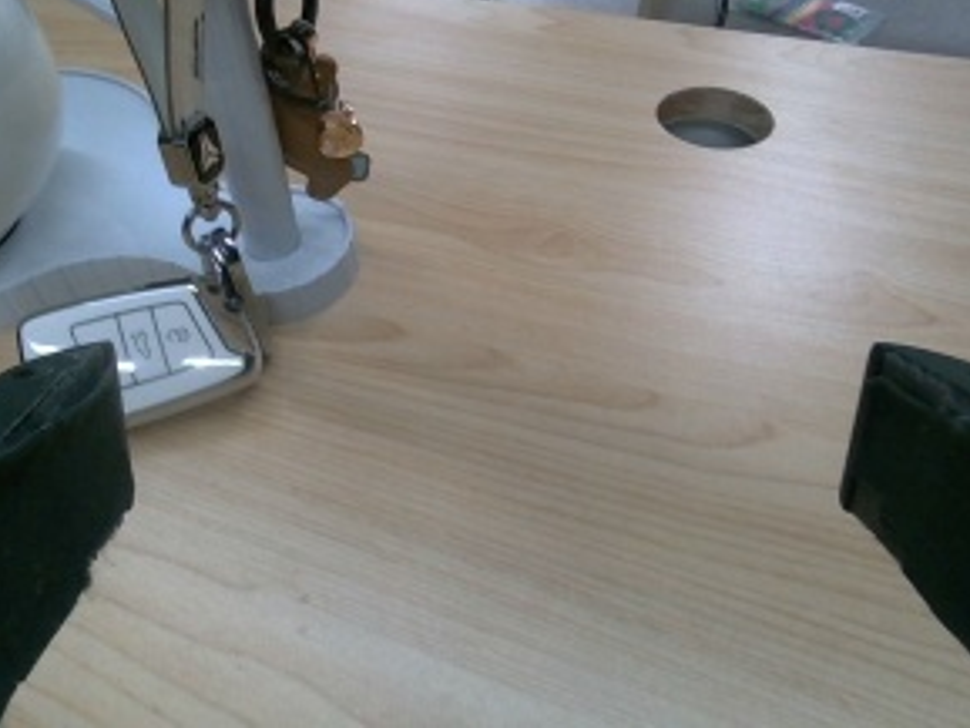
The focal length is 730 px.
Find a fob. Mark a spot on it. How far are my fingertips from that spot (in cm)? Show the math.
Where the fingertips would meet: pixel (482, 367), depth ≈ 11.2 cm
Fob: pixel (176, 330), depth ≈ 21.3 cm
Ahead = object depth − fingertip depth = 21.3 − 11.2 = 10.1 cm
Right of the fingertips ≈ -8.1 cm
Down from the fingertips ≈ -0.5 cm
Total distance = √(ahead² + right² + down²) = √(10.1² + (-8.1)² + (-0.5)²) = 13.0 cm
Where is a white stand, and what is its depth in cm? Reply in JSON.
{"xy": [92, 246], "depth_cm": 26.1}
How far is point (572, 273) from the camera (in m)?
0.257
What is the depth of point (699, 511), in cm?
19.4
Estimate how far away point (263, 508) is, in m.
0.202
